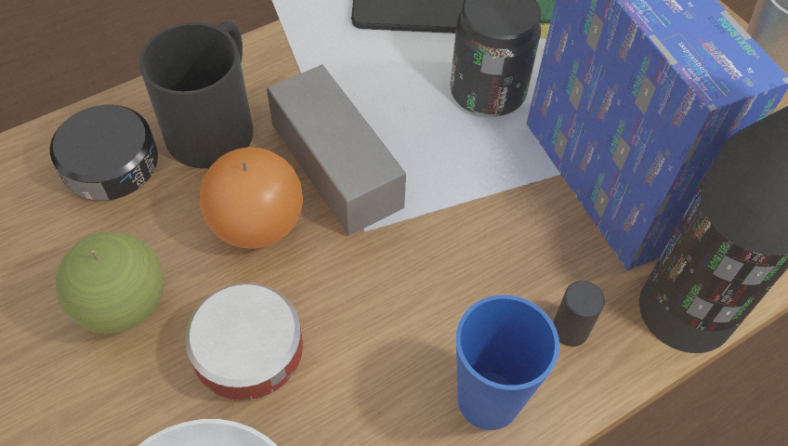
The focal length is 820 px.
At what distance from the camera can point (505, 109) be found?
757 mm

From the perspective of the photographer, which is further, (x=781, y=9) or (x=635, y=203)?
(x=781, y=9)

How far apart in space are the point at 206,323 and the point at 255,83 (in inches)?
10.77

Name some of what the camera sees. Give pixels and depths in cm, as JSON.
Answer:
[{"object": "mug", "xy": [203, 111], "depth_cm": 67.0}, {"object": "cylinder", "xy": [578, 312], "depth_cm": 60.1}]

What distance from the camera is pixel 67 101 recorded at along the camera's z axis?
159.1 centimetres

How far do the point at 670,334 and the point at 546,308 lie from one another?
0.10 meters

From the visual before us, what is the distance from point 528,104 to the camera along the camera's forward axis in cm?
77.9

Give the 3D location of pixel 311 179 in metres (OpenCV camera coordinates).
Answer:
(-0.072, -0.038, 0.719)

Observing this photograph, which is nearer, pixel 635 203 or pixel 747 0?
pixel 635 203

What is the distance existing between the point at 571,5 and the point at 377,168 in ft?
0.64

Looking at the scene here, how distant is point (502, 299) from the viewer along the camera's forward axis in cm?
54.9

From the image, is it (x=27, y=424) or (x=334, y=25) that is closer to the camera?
(x=27, y=424)

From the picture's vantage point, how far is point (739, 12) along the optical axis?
5.782 feet

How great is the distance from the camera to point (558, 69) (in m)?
0.67

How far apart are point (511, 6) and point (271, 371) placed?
363 mm

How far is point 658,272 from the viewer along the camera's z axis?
0.62 metres

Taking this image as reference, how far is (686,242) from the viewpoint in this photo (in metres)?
0.57

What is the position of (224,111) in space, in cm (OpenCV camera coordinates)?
(-14.1, -9.2, 68.4)
